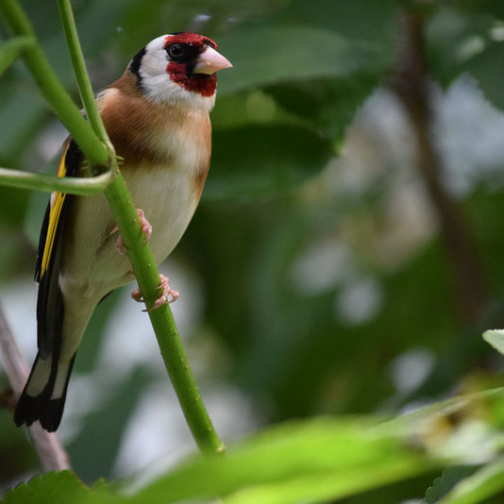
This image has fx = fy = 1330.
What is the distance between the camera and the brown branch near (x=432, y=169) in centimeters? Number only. 56.5
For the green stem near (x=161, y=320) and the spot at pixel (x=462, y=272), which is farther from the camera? spot at pixel (x=462, y=272)
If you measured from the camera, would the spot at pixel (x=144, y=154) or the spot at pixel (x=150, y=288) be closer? spot at pixel (x=150, y=288)
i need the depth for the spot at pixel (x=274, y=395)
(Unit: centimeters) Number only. 61.5
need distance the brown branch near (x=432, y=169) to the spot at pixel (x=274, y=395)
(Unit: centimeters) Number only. 12.9
